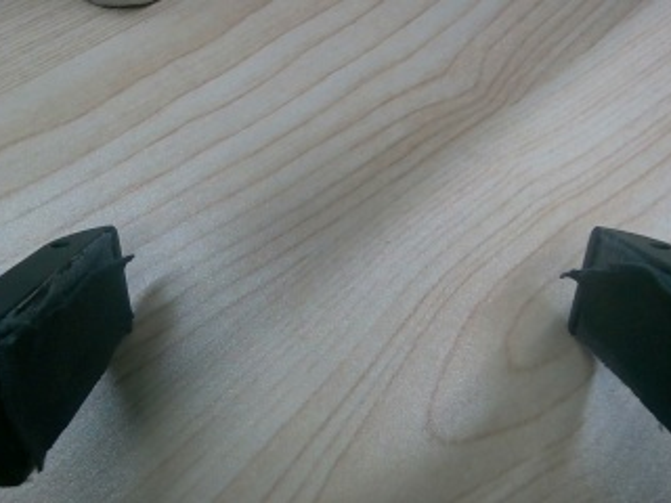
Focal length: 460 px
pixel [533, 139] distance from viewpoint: 0.126m
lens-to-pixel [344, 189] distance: 0.117m
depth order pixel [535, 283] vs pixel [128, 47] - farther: Pixel [128, 47]
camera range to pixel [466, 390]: 0.100m
